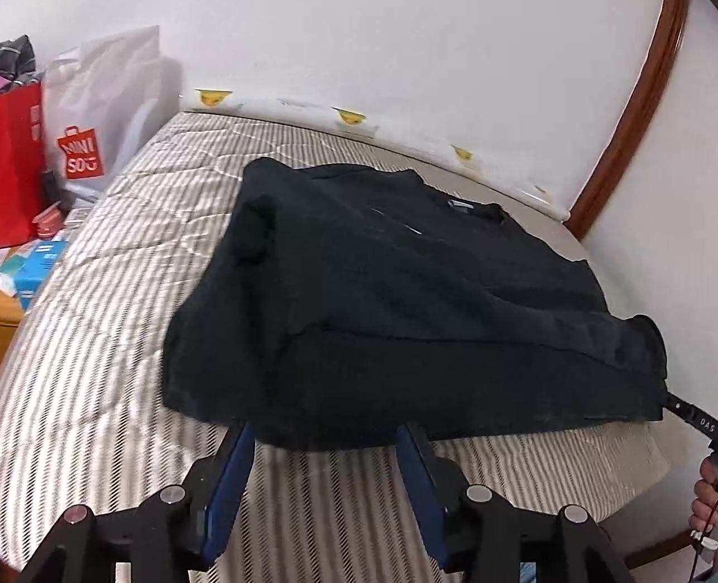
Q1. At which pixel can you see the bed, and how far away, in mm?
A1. (106,299), 179 mm

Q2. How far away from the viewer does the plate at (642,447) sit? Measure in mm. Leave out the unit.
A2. Not in the image.

